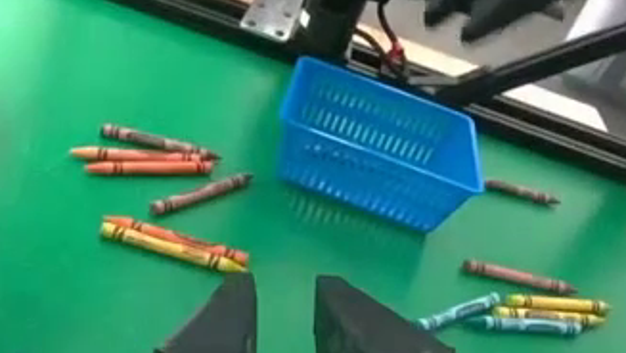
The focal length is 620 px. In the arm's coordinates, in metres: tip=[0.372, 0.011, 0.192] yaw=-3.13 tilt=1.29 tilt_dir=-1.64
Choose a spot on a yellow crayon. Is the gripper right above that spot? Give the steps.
Yellow crayon: pixel (180, 252)
Spot straight below the gripper: below the image
Error right in the image ~ 0.007 m
Error up in the image ~ 0.207 m
Image right, in the arm's axes = (cos(yaw), sin(yaw)) = (cos(-3.13), sin(-3.13)) = (-1.000, -0.012)
Image up, in the arm's axes = (-sin(yaw), cos(yaw)) = (0.012, -1.000)
Move = error right * image right + error up * image up = 0.007 * (-1.000, -0.012) + 0.207 * (0.012, -1.000) = (-0.005, -0.207) m
Target = tip + move = (0.372, 0.011) + (-0.005, -0.207) = (0.367, -0.196) m
Distance to move = sqrt((-0.005)**2 + (-0.207)**2) = 0.207 m
Lined up (within 0.02 m)? 0.207 >= 0.02, so no
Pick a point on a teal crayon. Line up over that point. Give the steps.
Teal crayon: pixel (475, 305)
Spot straight below the gripper: below the image
Error right in the image ~ 0.207 m
Error up in the image ~ 0.211 m
Image right, in the arm's axes = (cos(yaw), sin(yaw)) = (cos(-3.13), sin(-3.13)) = (-1.000, -0.012)
Image up, in the arm's axes = (-sin(yaw), cos(yaw)) = (0.012, -1.000)
Move = error right * image right + error up * image up = 0.207 * (-1.000, -0.012) + 0.211 * (0.012, -1.000) = (-0.204, -0.213) m
Target = tip + move = (0.372, 0.011) + (-0.204, -0.213) = (0.168, -0.202) m
Distance to move = sqrt((-0.204)**2 + (-0.213)**2) = 0.295 m
Lined up to begin with (within 0.02 m)? 0.295 >= 0.02, so no
